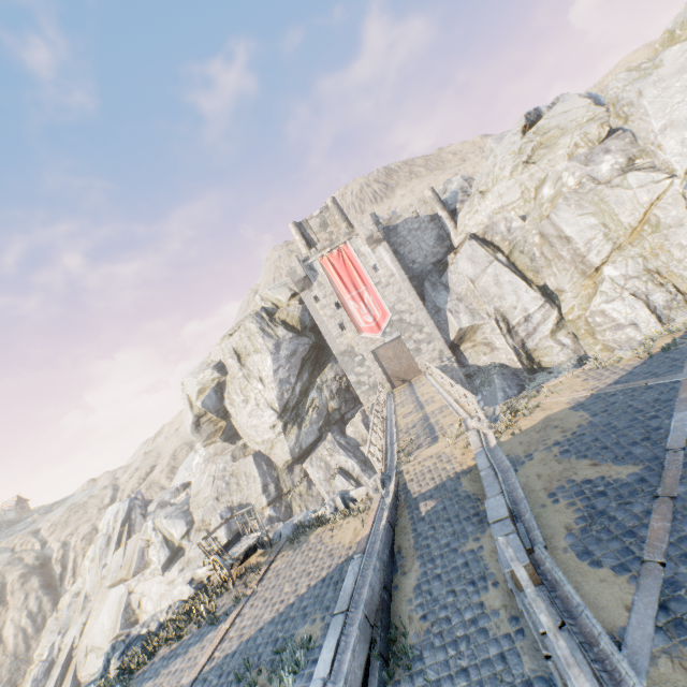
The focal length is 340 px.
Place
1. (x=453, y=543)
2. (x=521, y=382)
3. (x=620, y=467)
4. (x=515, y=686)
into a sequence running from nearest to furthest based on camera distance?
(x=515, y=686)
(x=620, y=467)
(x=453, y=543)
(x=521, y=382)

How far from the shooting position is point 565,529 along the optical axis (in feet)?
20.6

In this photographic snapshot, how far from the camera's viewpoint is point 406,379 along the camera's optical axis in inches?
1212

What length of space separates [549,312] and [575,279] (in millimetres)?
2844

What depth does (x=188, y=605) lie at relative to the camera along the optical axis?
11.3 metres

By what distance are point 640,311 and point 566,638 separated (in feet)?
70.5

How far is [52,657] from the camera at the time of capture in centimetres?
2972

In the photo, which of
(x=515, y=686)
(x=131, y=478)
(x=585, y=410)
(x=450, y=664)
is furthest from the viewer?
(x=131, y=478)

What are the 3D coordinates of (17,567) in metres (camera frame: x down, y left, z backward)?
(27.43, 39.92, -42.09)

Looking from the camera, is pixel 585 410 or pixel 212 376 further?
pixel 212 376

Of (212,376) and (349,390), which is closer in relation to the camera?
(349,390)

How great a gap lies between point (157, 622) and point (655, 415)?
15735mm

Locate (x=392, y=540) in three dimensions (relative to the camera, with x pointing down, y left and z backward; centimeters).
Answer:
(556, -138, -970)

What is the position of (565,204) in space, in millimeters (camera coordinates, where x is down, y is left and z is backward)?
(-9415, -15014, -23266)

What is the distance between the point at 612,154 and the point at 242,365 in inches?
1295

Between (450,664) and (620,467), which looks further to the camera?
(620,467)

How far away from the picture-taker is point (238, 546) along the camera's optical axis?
474 inches

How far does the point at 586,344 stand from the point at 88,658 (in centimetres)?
4585

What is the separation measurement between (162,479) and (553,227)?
56565 millimetres

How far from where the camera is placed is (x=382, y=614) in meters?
7.57

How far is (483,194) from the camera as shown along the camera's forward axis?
3000 centimetres

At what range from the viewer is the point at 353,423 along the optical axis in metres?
32.4

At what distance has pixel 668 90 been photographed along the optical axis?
61.1 feet
